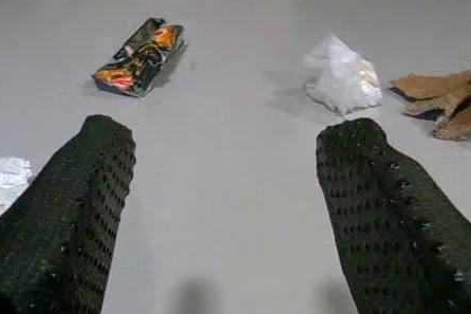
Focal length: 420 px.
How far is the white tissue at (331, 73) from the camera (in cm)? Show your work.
True size: about 6.2 cm
Edges: (306, 54), (374, 105)
Apparent size = sqrt((374 - 306)^2 + (105 - 54)^2) = 85 px
Depth = focal length * true size / apparent size = 420 * 6.2 / 85 = 30.6 cm
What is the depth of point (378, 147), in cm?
8.1
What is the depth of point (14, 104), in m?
0.299
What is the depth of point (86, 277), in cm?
6.8
